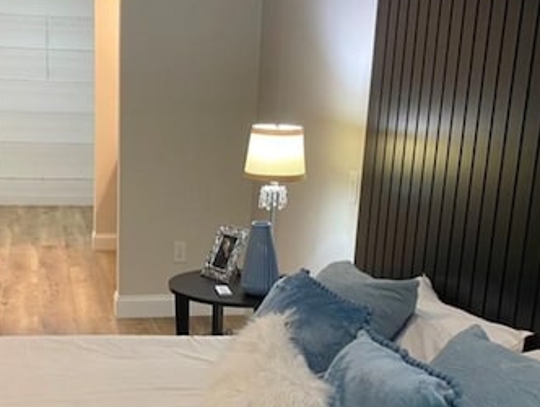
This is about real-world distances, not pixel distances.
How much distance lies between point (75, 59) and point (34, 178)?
1.32 metres

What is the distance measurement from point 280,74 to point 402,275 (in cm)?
180

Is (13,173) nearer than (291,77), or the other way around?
(291,77)

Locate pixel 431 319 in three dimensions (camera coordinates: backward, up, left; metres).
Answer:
(-2.04, -0.31, -0.43)

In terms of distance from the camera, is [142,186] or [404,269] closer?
[404,269]

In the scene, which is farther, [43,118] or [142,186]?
[43,118]

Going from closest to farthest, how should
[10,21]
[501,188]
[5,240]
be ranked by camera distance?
[501,188]
[5,240]
[10,21]

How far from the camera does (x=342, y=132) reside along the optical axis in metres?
3.21

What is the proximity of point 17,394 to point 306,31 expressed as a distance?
7.84ft

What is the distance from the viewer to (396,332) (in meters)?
2.08

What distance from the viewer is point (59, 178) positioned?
8045 millimetres

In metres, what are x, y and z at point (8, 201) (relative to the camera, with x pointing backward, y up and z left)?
(-7.94, 0.03, 2.81)

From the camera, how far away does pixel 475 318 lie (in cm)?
203

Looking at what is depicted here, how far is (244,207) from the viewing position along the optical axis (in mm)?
4597

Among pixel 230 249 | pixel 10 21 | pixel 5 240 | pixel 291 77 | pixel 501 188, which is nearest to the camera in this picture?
pixel 501 188

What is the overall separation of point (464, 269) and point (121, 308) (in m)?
2.74

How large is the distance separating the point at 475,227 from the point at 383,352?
28.0 inches

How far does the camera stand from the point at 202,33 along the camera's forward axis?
4.36 metres

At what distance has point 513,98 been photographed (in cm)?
203

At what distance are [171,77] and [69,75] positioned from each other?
12.8 feet

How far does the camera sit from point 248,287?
3.02m

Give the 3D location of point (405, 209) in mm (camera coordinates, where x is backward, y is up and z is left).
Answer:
(-2559, -22, -446)

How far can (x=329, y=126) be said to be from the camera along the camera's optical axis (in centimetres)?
335
